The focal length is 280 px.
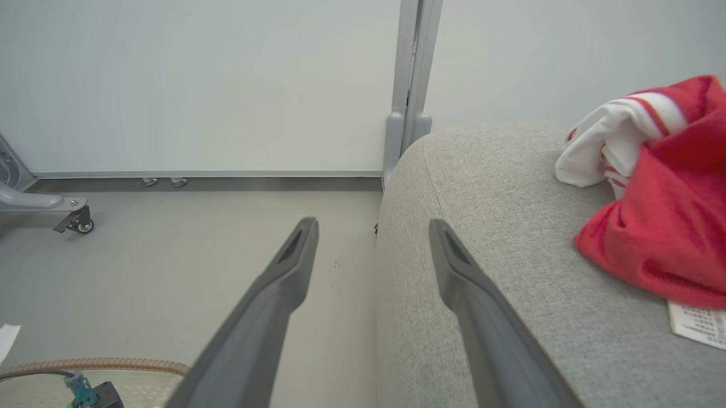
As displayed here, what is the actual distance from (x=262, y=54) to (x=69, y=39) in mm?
371

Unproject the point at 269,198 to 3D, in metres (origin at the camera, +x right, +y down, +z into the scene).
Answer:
(-0.249, -0.015, 0.743)

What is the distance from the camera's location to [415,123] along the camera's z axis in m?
0.634

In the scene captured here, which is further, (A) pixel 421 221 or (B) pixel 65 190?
(B) pixel 65 190

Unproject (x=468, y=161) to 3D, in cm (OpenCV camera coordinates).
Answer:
(10.4, -4.1, 27.0)

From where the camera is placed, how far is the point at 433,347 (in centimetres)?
17.5

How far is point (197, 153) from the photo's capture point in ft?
2.188

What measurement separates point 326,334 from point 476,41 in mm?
621

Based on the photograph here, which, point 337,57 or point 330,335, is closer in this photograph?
point 330,335

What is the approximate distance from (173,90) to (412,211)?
59.3cm

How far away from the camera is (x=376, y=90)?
59.4 centimetres

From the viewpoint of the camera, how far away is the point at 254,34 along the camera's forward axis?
0.517 meters

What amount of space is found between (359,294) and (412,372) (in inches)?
14.03

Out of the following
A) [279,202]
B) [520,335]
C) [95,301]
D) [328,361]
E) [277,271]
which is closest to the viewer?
[520,335]

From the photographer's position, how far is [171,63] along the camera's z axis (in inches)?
21.25

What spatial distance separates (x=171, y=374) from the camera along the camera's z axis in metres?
0.300

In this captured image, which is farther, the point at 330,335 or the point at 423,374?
the point at 330,335

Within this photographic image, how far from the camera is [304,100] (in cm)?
59.9

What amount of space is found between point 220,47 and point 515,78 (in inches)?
23.93

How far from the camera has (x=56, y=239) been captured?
620mm

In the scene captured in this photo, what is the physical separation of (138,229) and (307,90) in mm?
520

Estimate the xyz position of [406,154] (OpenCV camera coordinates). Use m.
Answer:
(0.059, -0.064, 0.364)

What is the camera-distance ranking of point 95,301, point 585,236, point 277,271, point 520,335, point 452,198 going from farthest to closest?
point 95,301 > point 452,198 > point 585,236 > point 277,271 > point 520,335
